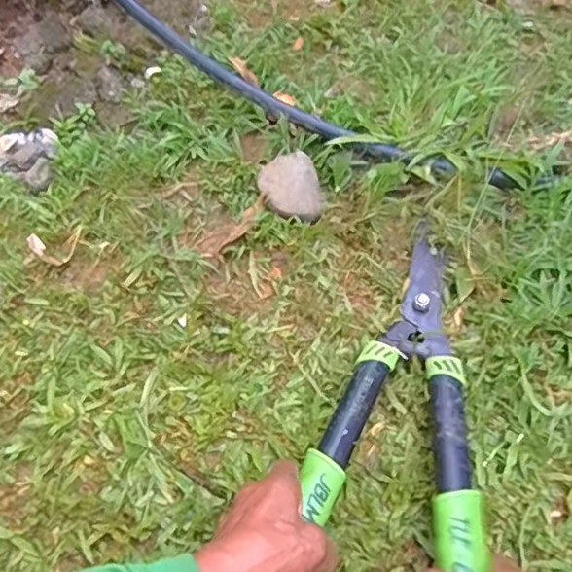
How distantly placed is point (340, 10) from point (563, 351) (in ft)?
2.17

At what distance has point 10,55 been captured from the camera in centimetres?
93.2

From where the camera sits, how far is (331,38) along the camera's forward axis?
90.2 cm

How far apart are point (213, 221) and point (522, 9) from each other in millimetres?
631

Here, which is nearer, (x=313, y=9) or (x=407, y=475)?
(x=407, y=475)

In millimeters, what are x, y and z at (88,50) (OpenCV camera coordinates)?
(-312, -372, 912)

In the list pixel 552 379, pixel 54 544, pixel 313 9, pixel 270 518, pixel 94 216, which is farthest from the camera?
pixel 313 9

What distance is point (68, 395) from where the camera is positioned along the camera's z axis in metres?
0.60

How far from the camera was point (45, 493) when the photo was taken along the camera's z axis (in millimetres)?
540

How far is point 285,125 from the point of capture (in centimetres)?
75.1

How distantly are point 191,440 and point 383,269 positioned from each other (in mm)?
284

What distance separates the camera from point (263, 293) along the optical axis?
0.67m

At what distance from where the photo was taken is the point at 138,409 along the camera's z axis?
0.59m

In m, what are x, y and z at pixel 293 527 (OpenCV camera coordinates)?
(0.005, 0.172, 0.411)

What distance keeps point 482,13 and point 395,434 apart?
0.72 meters

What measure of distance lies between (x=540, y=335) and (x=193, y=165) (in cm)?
47.4

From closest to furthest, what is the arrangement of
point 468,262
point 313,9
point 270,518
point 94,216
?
1. point 270,518
2. point 468,262
3. point 94,216
4. point 313,9

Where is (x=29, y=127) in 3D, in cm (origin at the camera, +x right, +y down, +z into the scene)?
(-36.6, -22.5, 82.5)

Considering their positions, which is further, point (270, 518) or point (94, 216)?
point (94, 216)

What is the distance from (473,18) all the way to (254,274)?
0.59 m

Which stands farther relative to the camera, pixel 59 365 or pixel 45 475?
pixel 59 365

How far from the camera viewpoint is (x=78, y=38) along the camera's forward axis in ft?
3.05

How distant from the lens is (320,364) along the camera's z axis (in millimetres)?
609
